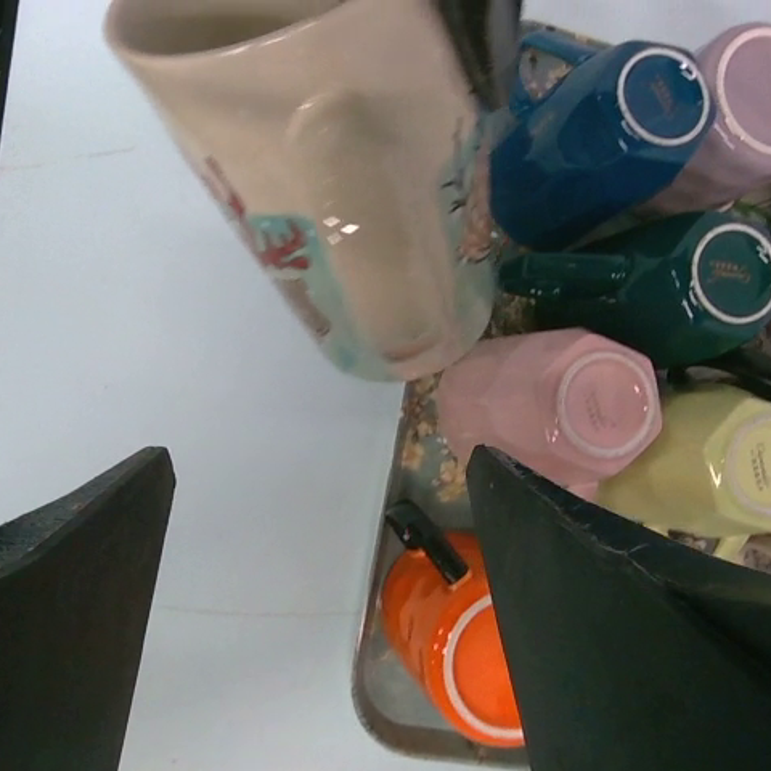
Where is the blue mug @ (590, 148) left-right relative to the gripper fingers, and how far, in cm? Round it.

13 centimeters right, roughly.

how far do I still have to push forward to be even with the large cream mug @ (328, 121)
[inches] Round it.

Roughly 2 inches ahead of the tips.

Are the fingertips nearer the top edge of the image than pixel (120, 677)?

Yes.

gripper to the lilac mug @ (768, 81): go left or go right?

Right!

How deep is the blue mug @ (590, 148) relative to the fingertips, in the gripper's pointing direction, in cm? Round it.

20 centimeters in the pointing direction.

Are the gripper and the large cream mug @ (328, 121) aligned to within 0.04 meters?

No.

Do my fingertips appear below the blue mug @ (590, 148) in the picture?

Yes.

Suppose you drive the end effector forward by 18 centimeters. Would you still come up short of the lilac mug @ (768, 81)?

Yes.

